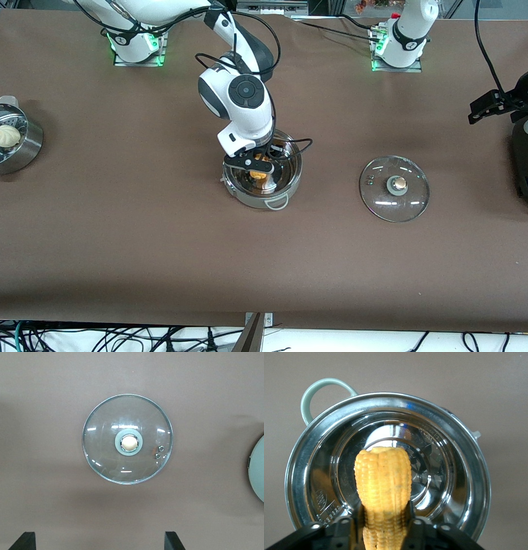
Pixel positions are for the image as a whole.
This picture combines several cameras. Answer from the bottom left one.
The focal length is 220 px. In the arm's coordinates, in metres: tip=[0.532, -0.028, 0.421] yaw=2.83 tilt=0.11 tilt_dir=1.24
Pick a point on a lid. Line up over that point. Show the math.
Lid: at (107, 452)
Going straight down, the gripper lands at: (111, 445)
Error right in the picture ≈ -0.010 m
Error up in the picture ≈ -0.019 m
Picture right, in the arm's axes = (cos(yaw), sin(yaw)) = (cos(2.83), sin(2.83)) = (-0.952, 0.307)
Picture up, in the arm's axes = (-sin(yaw), cos(yaw)) = (-0.307, -0.952)
Move = error right * picture right + error up * picture up = -0.010 * (-0.952, 0.307) + (-0.019) * (-0.307, -0.952) = (0.015, 0.015) m
New position = tip + move = (0.532, -0.028) + (0.015, 0.015) = (0.547, -0.013) m
Length of the move = sqrt(0.015^2 + 0.015^2) = 0.021 m
Lined up already (within 0.02 m)? 0.021 >= 0.02, so no
